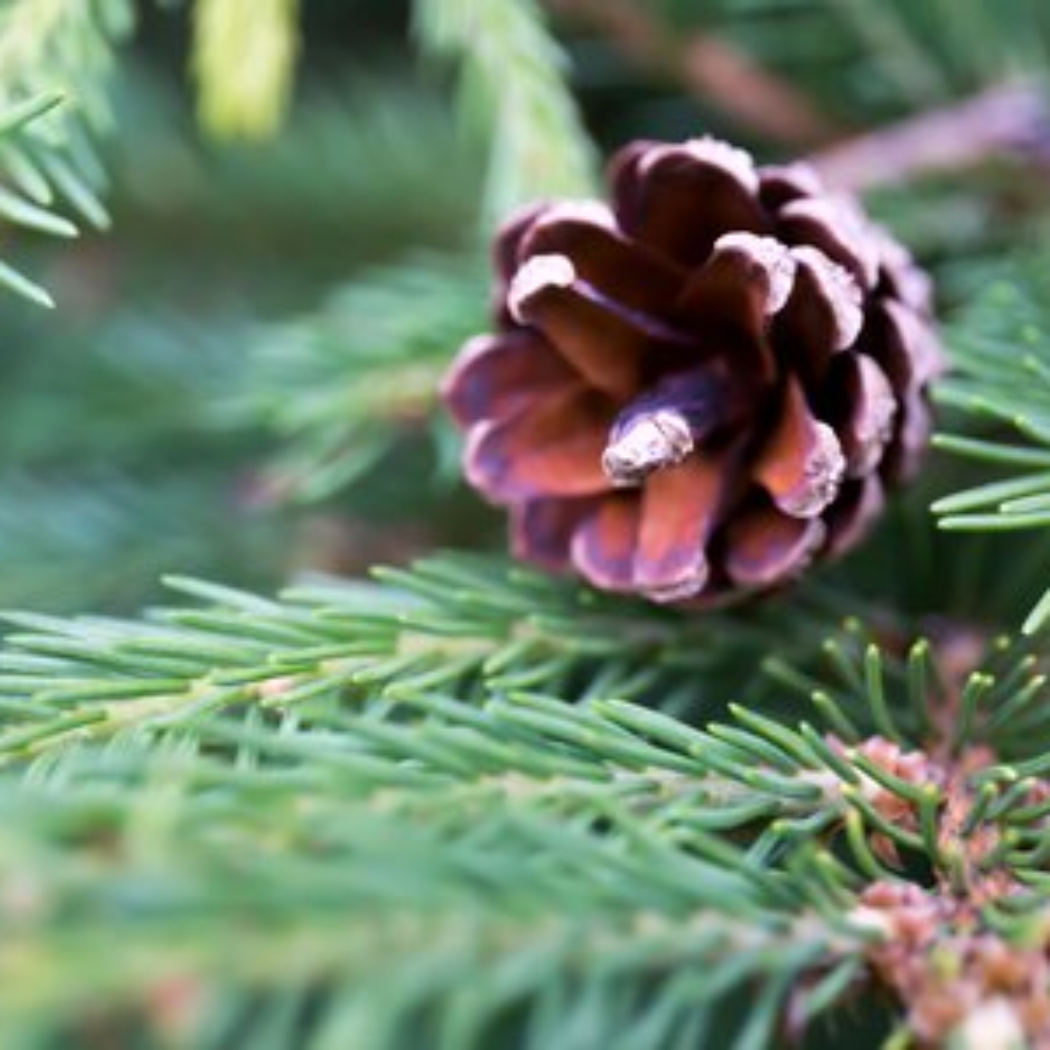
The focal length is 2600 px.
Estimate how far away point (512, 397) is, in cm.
22.6
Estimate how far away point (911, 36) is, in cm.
28.8
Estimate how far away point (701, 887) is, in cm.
18.0
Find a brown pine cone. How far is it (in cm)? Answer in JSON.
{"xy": [698, 376], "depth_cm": 22.0}
